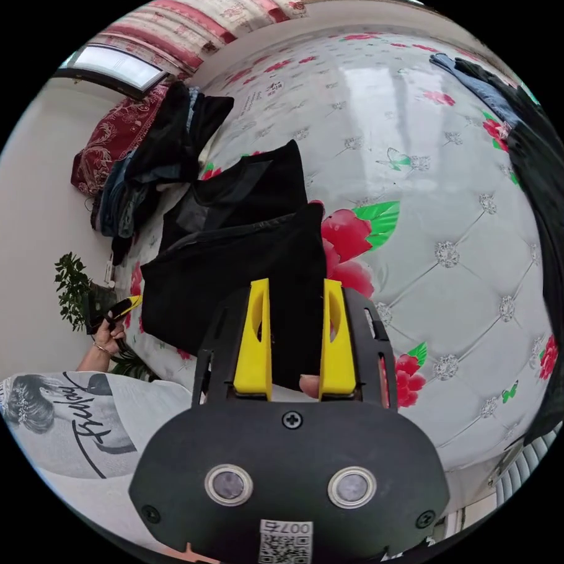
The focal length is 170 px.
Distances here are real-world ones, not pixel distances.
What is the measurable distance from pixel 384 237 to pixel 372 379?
196 millimetres

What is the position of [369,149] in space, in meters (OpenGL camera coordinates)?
(0.144, 0.223, -0.219)

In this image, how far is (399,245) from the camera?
0.19 meters

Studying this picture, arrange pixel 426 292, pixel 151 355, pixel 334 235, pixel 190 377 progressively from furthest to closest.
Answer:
pixel 151 355 > pixel 190 377 > pixel 334 235 > pixel 426 292

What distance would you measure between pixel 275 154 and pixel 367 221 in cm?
23.0

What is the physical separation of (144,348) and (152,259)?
0.34 metres

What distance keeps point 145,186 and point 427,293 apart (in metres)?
0.87

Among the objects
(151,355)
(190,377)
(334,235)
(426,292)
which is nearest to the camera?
(426,292)

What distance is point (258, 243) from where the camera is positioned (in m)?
0.28

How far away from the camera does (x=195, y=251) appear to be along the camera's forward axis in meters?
0.35

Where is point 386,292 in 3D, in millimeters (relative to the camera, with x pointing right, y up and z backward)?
(128, -12, -189)

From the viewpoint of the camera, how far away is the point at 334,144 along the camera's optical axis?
0.822 feet

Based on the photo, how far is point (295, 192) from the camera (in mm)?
259

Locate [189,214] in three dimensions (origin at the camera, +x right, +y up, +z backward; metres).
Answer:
(-0.250, 0.183, -0.412)

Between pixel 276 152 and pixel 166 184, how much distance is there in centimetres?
49.9

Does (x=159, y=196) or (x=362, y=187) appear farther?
(x=159, y=196)

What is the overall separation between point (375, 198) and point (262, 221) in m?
0.18

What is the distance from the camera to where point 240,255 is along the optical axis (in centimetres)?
29.0

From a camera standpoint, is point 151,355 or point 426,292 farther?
point 151,355

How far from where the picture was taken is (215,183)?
389 millimetres

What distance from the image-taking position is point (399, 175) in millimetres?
193

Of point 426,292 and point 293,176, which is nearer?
point 426,292

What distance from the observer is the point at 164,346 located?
0.42 metres
